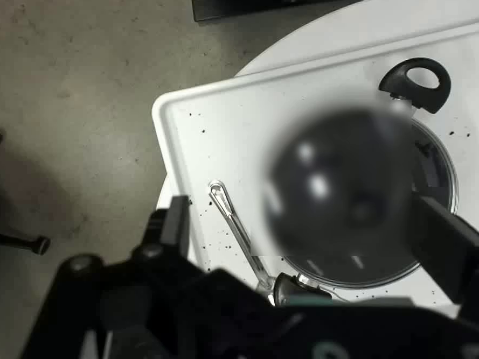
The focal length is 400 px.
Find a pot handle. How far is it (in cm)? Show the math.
Location: (439, 92)
Edges: (390, 68), (449, 94)
Apparent span = √((449 − 390)² + (94 − 68)²) = 64 px
Real span ≈ 7.8 cm
Depth = focal length × real span ÷ apparent span = 400 × 7.8 ÷ 64 = 48.8 cm
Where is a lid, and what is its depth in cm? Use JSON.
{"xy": [351, 270], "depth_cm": 56.9}
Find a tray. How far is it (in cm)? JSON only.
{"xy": [231, 139], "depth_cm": 64.2}
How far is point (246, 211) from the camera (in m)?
0.67
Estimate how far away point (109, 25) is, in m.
1.42
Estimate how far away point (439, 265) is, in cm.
13.7
